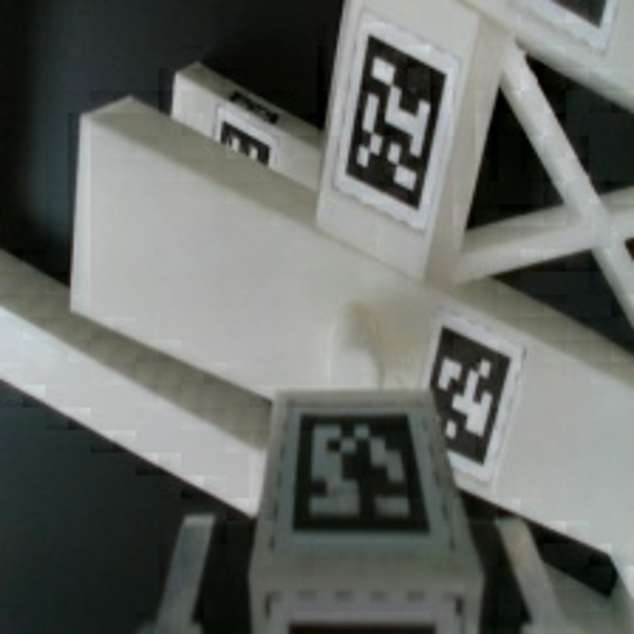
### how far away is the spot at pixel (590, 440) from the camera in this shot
13 centimeters

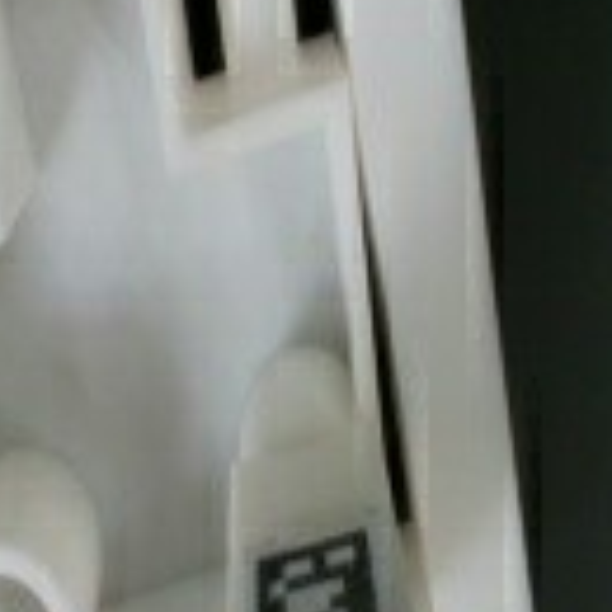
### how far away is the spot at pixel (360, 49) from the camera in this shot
14 centimeters

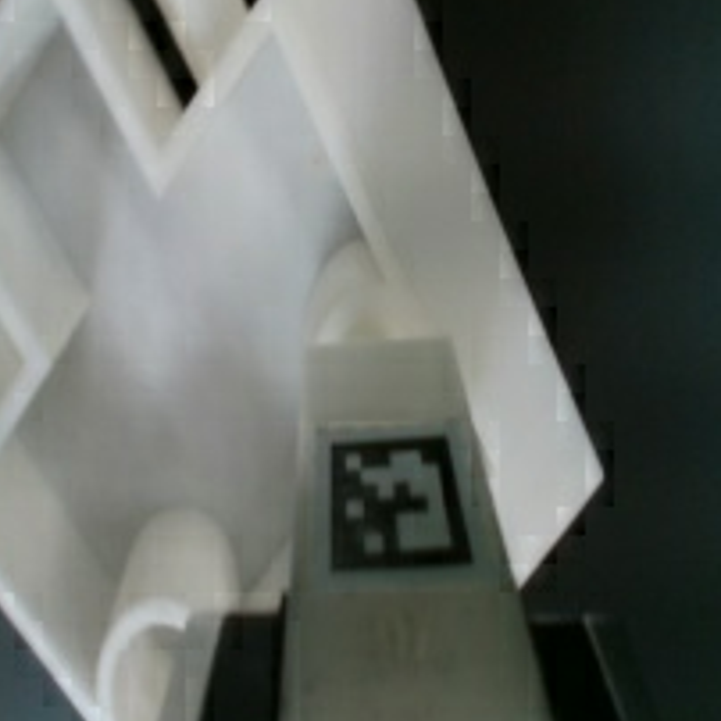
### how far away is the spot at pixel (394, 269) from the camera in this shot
13 centimeters

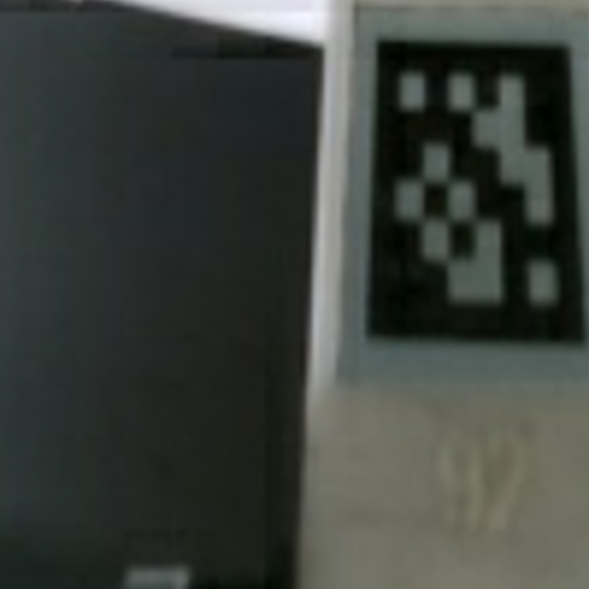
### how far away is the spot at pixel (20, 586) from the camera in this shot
36 centimeters

